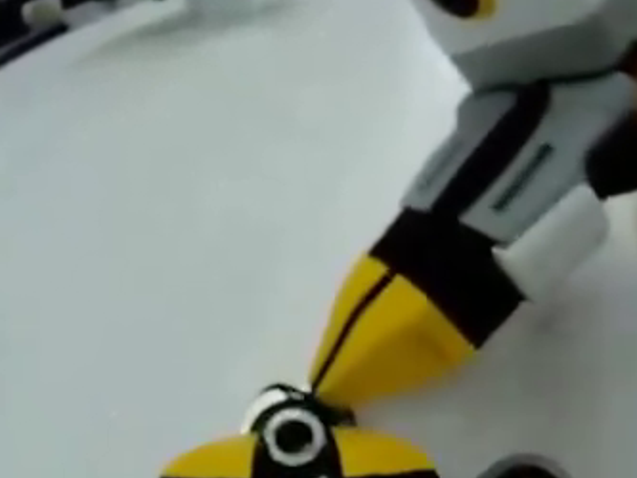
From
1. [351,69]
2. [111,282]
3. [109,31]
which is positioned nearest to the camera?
[111,282]

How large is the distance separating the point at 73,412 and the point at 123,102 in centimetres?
34.7

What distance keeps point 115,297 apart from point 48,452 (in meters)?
0.089

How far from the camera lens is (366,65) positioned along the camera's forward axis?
409mm

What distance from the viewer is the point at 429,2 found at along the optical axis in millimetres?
116

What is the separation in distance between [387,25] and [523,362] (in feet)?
1.766

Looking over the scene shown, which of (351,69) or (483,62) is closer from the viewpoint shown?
(483,62)

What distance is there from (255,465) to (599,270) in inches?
8.17

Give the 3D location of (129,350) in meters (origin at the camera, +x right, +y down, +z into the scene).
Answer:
(-0.087, 0.052, 0.169)

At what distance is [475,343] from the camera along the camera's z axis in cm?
9.9

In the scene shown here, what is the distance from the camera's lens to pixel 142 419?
144 mm

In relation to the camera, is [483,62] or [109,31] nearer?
[483,62]

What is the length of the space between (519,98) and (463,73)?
2.8 centimetres

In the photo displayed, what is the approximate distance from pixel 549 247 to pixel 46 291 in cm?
23.9

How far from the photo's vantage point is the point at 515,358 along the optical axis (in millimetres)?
159

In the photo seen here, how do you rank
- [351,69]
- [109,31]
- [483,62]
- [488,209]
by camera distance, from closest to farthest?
[488,209] < [483,62] < [351,69] < [109,31]

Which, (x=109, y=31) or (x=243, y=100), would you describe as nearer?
(x=243, y=100)

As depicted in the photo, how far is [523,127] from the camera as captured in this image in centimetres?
11.4

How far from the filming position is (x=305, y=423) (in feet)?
0.400

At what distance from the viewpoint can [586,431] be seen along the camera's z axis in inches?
5.10

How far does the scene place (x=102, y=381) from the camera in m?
0.156

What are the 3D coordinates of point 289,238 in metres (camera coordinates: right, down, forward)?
(-0.015, -0.001, 0.219)

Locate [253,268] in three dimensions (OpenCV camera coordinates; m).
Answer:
(-0.033, 0.015, 0.204)
